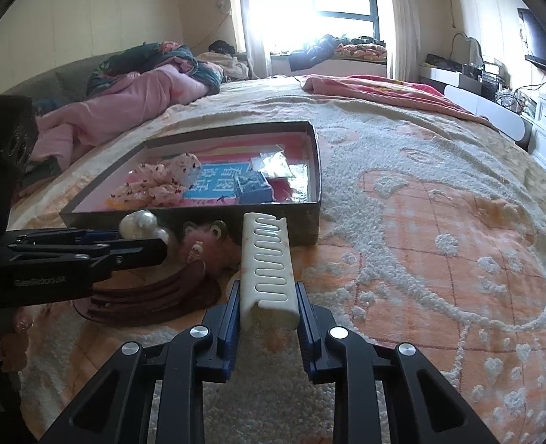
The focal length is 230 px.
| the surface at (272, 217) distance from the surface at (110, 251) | 10.0 cm |
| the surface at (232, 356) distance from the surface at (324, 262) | 10.4 cm |
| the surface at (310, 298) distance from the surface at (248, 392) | 6.9 cm |
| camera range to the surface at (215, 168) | 29.1 cm |
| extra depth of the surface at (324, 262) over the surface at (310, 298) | 2.3 cm |
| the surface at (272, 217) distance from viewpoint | 14.2 cm |
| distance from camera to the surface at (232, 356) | 7.0 cm |
